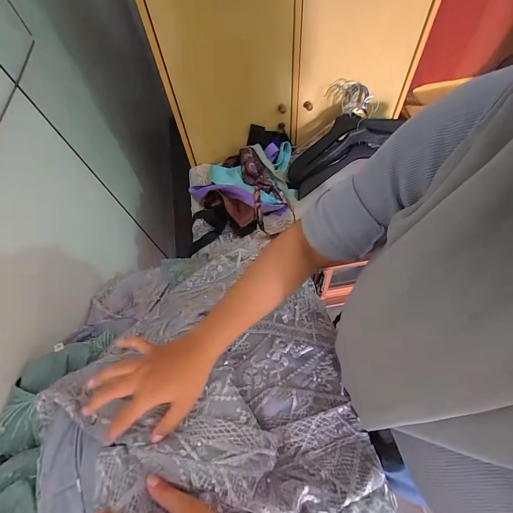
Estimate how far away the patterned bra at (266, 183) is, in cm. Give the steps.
Endpoints: (241, 148), (268, 234)
Real size ≈ 27.4 cm
Apparent size = √((268 - 241)² + (234 - 148)²) = 90 px
Focal length ≈ 290 px
Distance from the camera = focal length × real size / apparent size = 290 × 27.4 / 90 = 88.3 cm
